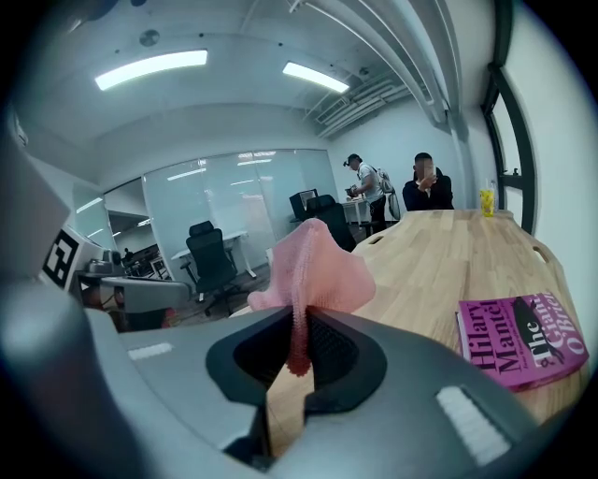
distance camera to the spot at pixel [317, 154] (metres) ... 3.61
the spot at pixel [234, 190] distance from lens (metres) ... 2.57
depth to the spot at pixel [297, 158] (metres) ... 3.28
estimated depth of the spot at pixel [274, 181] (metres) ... 3.00
